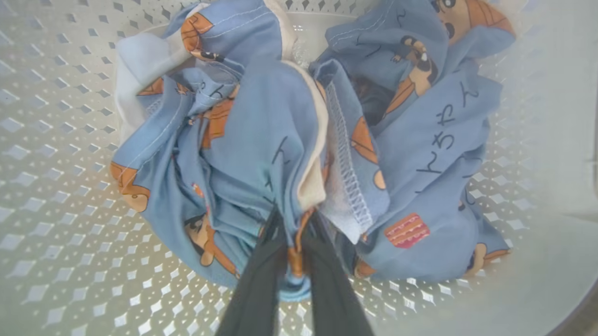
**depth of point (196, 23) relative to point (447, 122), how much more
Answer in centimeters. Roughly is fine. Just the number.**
4

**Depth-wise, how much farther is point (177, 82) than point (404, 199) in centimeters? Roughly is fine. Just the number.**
4

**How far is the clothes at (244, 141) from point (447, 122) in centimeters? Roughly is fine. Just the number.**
9

